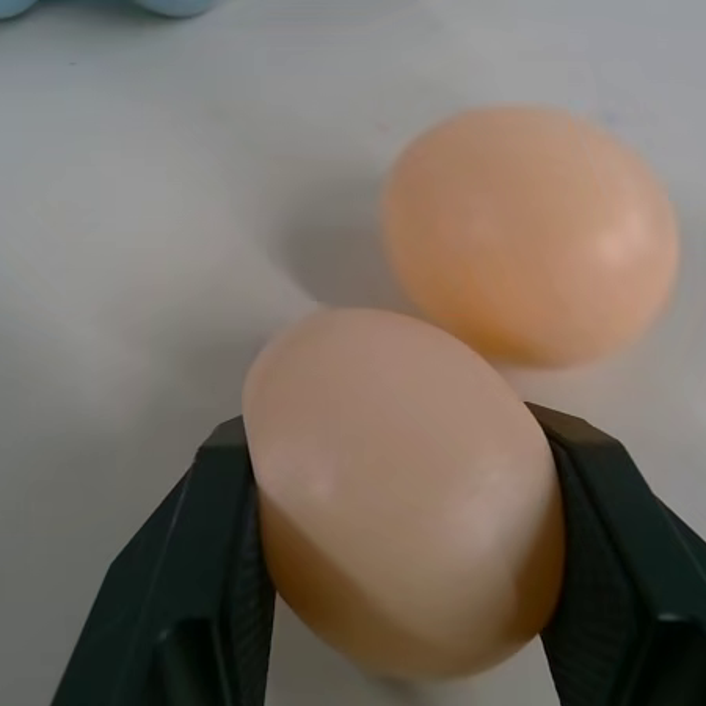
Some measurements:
[request] the egg located at x=410, y=509 broader than 5 cm
1. Yes 2. No
[reply] 2
[request] depth from camera for the egg located at x=410, y=509
1. 7 cm 2. 12 cm 3. 20 cm 4. 34 cm
[reply] 1
